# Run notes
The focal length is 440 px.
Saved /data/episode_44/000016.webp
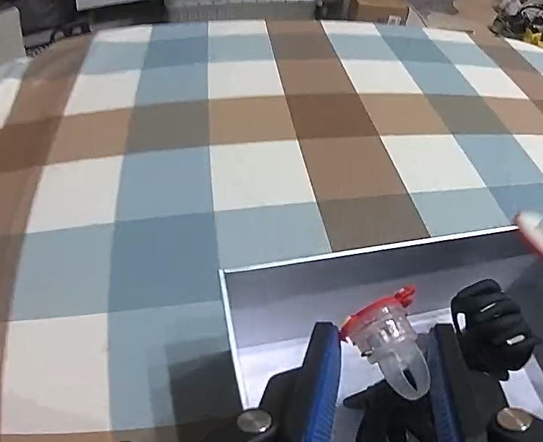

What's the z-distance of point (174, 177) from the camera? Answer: about 0.289 m
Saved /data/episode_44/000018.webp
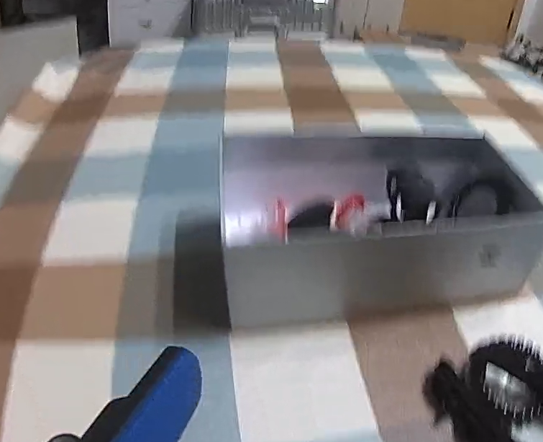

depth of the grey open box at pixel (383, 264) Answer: about 0.208 m
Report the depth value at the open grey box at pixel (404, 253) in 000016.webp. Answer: about 0.175 m
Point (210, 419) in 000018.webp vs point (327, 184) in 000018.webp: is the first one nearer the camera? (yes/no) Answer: yes
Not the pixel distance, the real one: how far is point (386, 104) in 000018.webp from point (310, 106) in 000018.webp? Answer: about 0.082 m
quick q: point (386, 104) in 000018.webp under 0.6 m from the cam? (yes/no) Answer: yes
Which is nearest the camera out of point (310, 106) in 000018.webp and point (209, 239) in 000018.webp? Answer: point (209, 239) in 000018.webp
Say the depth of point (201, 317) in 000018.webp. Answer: about 0.237 m
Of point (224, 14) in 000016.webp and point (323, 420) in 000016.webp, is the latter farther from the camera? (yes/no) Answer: no
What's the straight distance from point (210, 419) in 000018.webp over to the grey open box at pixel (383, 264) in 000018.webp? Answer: about 0.112 m
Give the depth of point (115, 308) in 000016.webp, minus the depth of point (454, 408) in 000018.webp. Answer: 0.038 m
